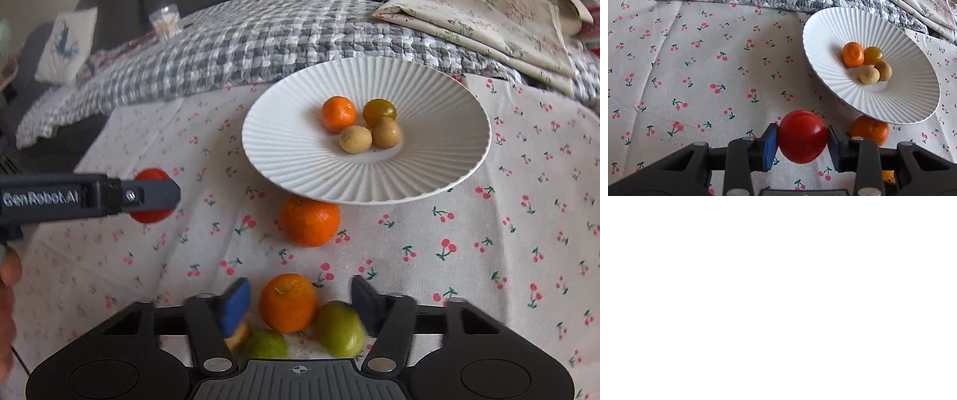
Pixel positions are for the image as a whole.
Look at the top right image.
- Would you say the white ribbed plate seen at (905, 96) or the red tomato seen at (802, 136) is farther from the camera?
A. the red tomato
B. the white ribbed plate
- B
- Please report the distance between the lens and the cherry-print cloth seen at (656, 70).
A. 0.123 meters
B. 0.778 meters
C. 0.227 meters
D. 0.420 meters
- C
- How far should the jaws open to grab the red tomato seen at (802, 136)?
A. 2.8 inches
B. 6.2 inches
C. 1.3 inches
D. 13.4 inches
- C
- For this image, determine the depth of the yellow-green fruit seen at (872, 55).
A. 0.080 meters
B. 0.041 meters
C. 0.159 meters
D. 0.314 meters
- D
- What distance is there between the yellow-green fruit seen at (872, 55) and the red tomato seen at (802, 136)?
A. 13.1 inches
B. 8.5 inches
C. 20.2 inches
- B
